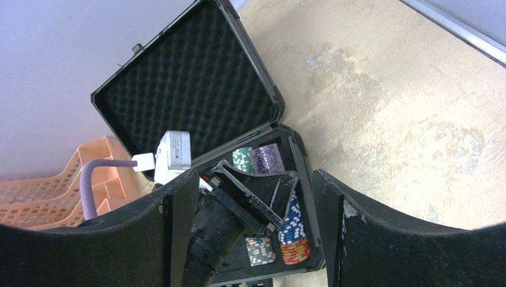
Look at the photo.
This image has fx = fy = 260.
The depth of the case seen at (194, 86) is 17.5 inches.
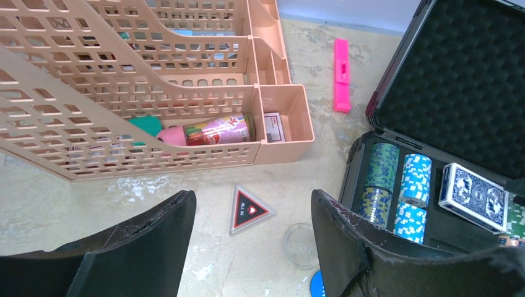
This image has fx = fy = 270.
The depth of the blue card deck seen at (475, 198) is 14.5 inches.
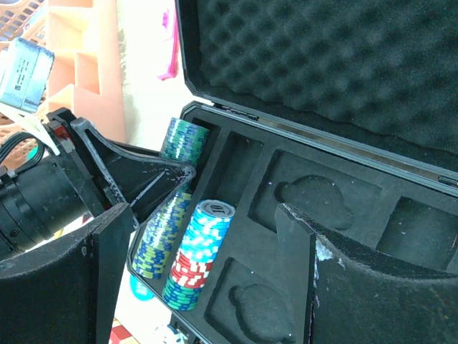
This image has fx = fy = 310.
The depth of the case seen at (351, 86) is 9.1 inches.
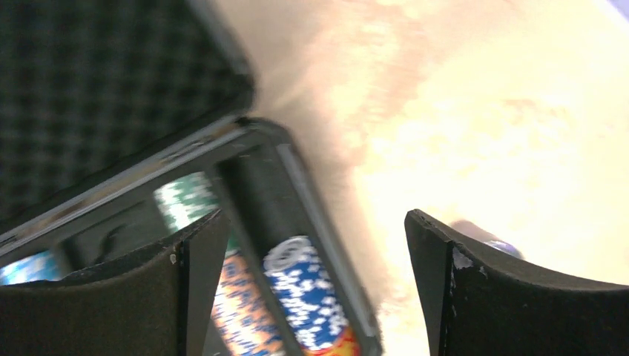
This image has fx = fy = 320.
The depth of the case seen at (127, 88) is 8.9 inches.
